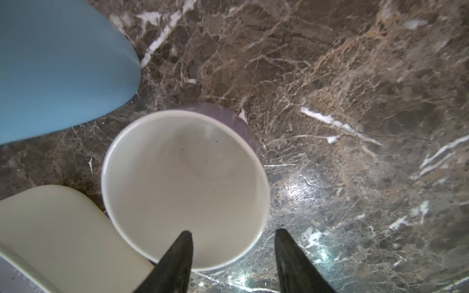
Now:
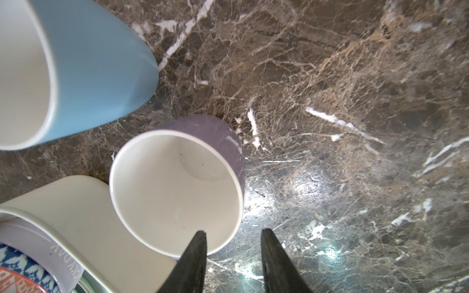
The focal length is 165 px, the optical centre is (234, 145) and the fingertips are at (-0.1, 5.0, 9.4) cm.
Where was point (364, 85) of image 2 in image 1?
[360, 84]
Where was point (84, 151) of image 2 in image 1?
[56, 158]
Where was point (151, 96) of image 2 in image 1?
[133, 96]
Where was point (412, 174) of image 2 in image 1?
[410, 176]
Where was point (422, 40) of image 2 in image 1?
[418, 37]
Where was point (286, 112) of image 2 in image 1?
[280, 113]
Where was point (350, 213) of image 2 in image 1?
[347, 219]
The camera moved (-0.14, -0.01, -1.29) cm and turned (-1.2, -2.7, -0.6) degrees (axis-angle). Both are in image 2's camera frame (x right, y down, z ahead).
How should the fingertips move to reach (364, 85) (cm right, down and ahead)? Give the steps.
Match in image 1: (360, 84)
Lens distortion: small
With the camera's turn undone = (360, 84) rotated by (1.2, 2.7, 0.6) degrees = (375, 79)
Parallax in x = 375 - 364 = 11 px
Pixels from centre = 375 - 234 = 141 px
Depth = (focal length · move right - pixels from centre · move ahead) / parallax = (165 · (-0.14) - 141 · (-1.29)) / 11 = (-23.1 - (-181.89)) / 11 = 158.79 / 11 = 14.4 cm
Right of the camera ≈ 11.4 cm
Down from the camera ≈ -4.9 cm
Offset = (right, down, depth) - fingertips = (11.4, -4.9, 14.4) - (-0.1, 5.0, 9.4) = (11.5, -9.9, 5.0) cm
Between the fingers? no
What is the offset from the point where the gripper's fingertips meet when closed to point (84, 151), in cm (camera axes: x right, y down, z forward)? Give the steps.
Match in image 1: (56, 158)
Lens distortion: small
With the camera's turn undone = (56, 158) rotated by (1.2, 2.7, 0.6) degrees = (72, 152)
Parallax in x = 72 - 84 = -12 px
Pixels from centre = 72 - 234 = -162 px
Depth = (focal length · move right - pixels from centre · move ahead) / parallax = (165 · (-0.14) - (-162) · (-1.29)) / (-12) = (-23.1 - 208.98) / (-12) = -232.08 / (-12) = 19.3 cm
Right of the camera ≈ -17.7 cm
Down from the camera ≈ 0.7 cm
Offset = (right, down, depth) - fingertips = (-17.7, 0.7, 19.3) - (-0.1, 5.0, 9.4) = (-17.6, -4.3, 9.9) cm
Between the fingers? no
